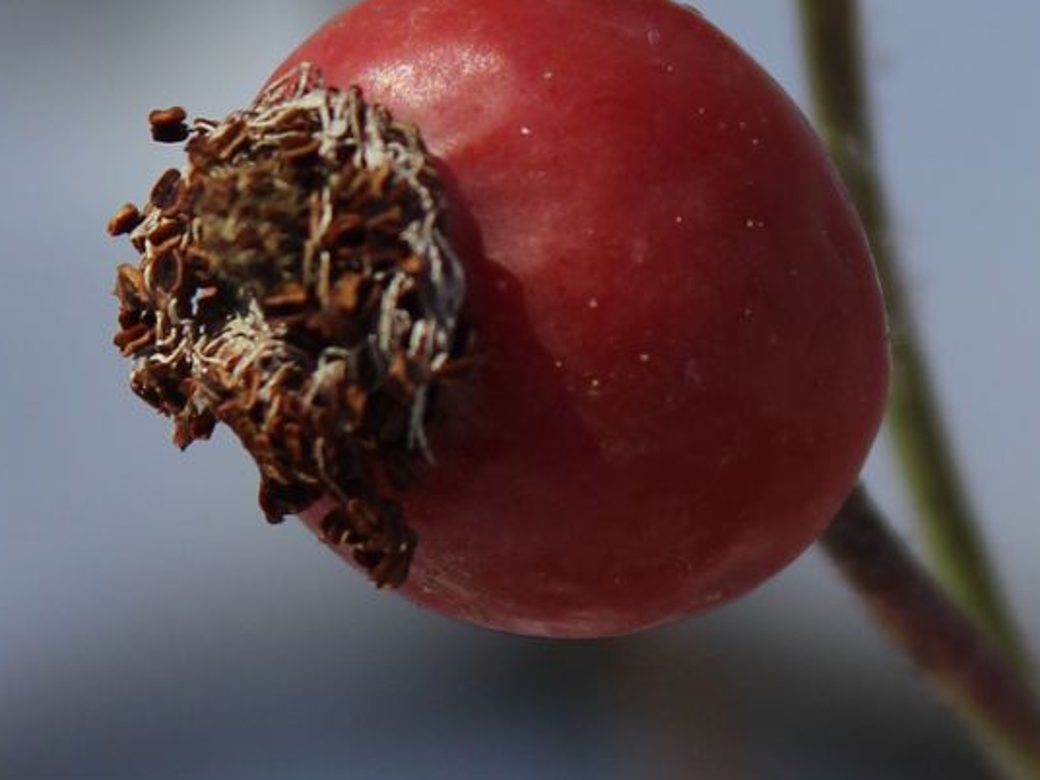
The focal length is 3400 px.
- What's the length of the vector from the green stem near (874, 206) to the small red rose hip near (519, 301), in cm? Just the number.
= 1.3
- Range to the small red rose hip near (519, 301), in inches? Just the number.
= 1.8
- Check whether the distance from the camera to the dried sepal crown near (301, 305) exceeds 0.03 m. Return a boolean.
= true
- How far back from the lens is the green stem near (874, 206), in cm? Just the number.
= 5.8
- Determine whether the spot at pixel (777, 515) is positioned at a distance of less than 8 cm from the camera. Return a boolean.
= true
